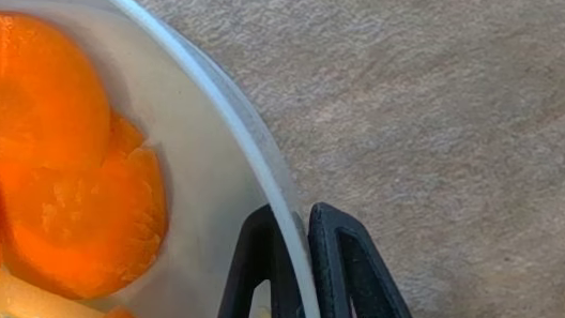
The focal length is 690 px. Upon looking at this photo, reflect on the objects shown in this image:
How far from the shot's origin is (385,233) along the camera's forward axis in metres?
0.757

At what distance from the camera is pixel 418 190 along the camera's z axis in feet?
2.487

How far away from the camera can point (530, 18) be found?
73.3 centimetres

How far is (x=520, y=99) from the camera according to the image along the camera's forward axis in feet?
2.436

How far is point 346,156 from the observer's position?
754 millimetres

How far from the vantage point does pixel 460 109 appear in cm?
74.5

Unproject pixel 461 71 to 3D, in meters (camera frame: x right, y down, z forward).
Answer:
(0.185, -0.088, 0.740)

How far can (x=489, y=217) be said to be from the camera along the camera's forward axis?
0.761 m

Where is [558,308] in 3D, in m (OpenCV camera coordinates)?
(0.311, 0.170, 0.776)

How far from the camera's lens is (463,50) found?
737 mm

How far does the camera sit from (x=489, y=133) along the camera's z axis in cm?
74.8
